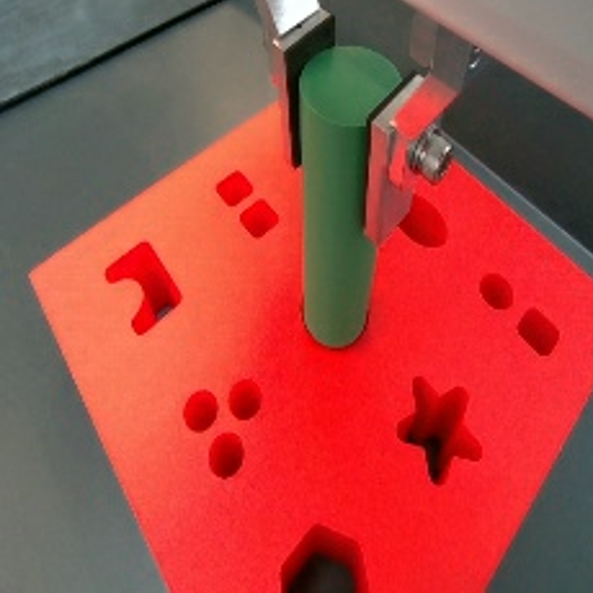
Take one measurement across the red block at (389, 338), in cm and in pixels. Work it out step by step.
Actual span ≈ 23.1 cm
Edges: (134, 512), (540, 237)
Apparent span = √((540 − 134)² + (512 − 237)²) = 490 px
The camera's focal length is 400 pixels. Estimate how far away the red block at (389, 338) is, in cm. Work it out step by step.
Depth = focal length × actual span / apparent span = 400 × 23.1 / 490 = 18.9 cm
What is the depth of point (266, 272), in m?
0.22
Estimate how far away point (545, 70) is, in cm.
6.8
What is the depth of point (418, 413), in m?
0.20
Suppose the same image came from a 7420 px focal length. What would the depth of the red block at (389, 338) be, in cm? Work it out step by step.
Depth = focal length × actual span / apparent span = 7420 × 23.1 / 490 = 349.8 cm
